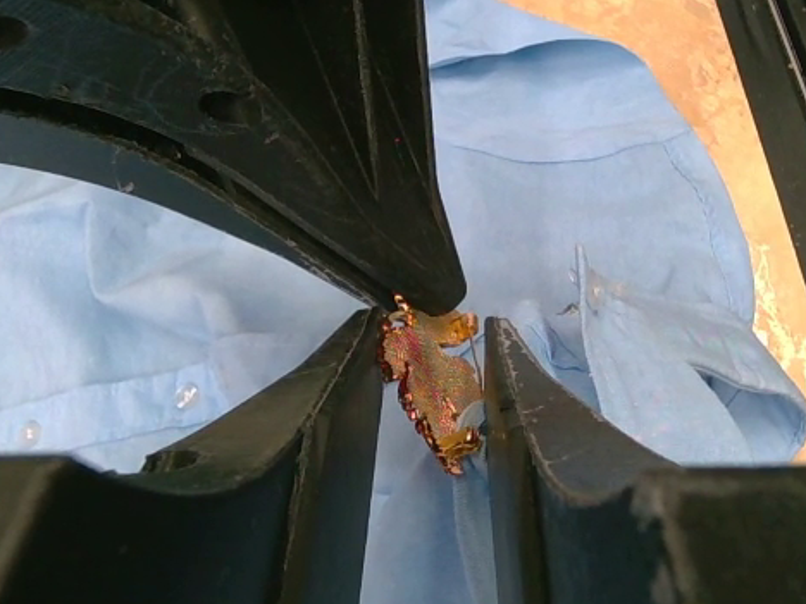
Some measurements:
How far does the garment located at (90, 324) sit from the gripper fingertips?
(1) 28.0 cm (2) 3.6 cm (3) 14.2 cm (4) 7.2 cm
1
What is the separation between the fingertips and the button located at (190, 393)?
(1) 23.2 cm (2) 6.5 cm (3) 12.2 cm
1
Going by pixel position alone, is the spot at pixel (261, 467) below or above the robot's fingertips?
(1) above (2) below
2
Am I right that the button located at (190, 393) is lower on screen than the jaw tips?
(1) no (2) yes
2
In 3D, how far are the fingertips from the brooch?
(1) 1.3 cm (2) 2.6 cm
1
